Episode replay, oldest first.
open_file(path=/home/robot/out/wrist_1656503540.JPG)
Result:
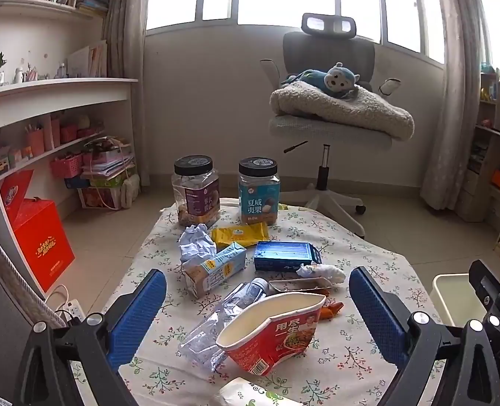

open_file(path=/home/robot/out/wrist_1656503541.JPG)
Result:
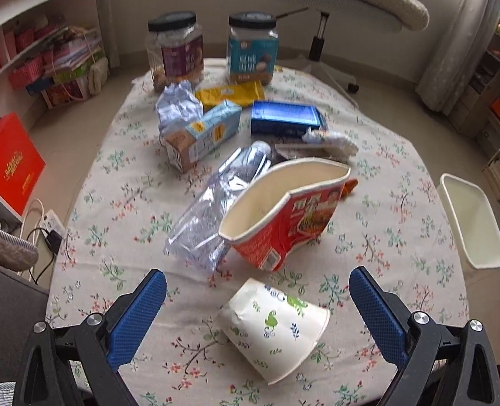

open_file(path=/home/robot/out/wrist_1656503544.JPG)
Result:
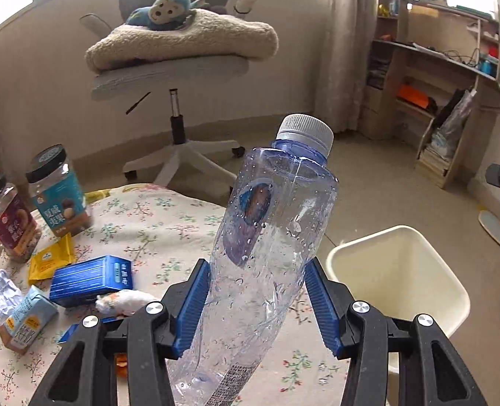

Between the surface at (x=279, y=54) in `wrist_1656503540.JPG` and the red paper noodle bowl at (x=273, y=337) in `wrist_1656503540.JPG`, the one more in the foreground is the red paper noodle bowl at (x=273, y=337) in `wrist_1656503540.JPG`.
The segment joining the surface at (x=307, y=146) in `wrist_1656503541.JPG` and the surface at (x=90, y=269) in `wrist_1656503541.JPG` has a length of 33 cm.
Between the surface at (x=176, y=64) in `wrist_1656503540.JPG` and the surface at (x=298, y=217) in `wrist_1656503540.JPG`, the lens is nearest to the surface at (x=298, y=217) in `wrist_1656503540.JPG`.
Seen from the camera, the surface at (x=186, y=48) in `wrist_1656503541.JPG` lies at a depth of 33 cm.
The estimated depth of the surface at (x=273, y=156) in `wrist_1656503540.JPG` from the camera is 141 cm.
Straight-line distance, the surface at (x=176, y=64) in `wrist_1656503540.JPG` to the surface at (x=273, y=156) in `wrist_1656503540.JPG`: 86 cm.
